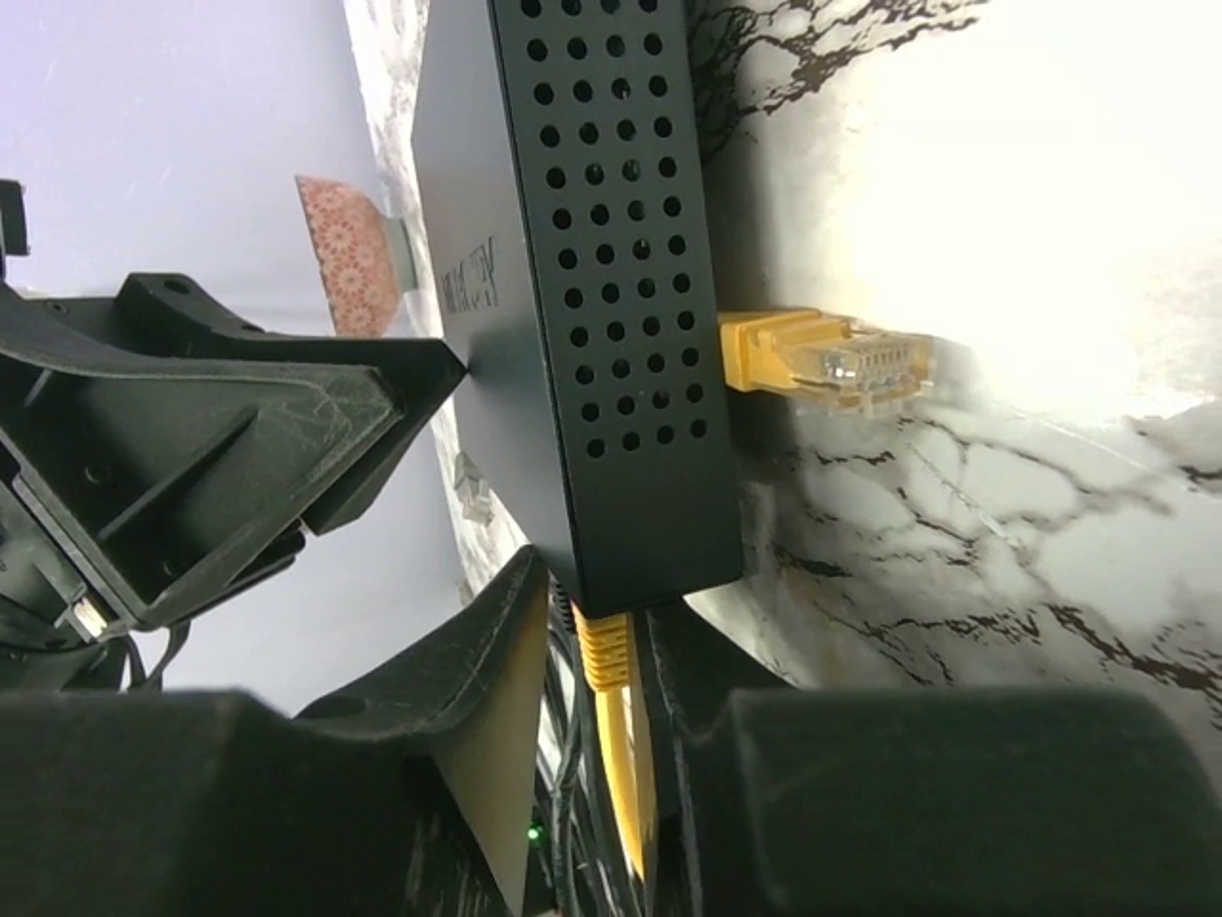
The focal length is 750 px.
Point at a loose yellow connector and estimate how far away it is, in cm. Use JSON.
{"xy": [825, 362], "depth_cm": 8.5}
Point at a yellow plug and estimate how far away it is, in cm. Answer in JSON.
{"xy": [606, 652], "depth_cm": 14.0}
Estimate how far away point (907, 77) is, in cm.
7.9
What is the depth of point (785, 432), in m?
0.118
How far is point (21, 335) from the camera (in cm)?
17.7
